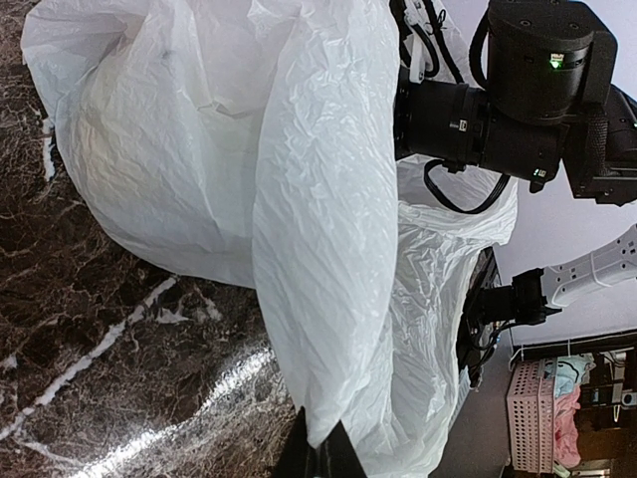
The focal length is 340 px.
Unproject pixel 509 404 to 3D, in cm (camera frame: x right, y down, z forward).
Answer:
(46.3, 38.2, 63.7)

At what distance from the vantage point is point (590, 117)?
5.64 inches

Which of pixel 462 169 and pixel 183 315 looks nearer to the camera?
pixel 183 315

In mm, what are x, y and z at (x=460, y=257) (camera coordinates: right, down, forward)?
(127, 14, 269)

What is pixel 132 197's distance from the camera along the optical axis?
121mm

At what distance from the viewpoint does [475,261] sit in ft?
0.907

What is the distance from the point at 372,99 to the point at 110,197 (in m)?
0.109

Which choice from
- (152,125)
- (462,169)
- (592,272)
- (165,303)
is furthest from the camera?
(592,272)

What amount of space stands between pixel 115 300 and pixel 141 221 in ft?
0.211

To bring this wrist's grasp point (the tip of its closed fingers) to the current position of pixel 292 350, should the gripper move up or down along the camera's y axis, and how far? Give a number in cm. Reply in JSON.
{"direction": "up", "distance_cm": 2.9}

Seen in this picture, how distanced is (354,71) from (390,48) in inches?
1.05

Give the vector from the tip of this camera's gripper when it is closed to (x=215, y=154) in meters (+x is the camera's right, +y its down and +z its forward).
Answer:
(-0.033, -0.082, 0.013)

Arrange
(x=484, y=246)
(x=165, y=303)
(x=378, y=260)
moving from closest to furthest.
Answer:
(x=378, y=260), (x=165, y=303), (x=484, y=246)

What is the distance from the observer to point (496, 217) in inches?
9.71

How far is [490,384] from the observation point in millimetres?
568

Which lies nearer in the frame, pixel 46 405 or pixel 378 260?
pixel 378 260

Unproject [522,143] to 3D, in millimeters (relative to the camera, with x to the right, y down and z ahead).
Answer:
(130, -59, 176)

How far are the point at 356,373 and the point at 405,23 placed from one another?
0.818 feet

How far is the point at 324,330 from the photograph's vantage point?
0.071 metres

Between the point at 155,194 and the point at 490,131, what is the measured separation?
7.32 inches

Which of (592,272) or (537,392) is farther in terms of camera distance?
(537,392)

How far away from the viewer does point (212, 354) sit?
0.645ft

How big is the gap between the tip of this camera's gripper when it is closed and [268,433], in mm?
145

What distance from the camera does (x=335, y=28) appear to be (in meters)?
0.083

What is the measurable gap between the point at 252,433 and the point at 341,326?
0.177 m

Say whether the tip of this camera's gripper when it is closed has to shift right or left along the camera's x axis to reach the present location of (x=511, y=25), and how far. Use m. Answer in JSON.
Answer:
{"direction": "right", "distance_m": 0.092}

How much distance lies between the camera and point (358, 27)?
87mm
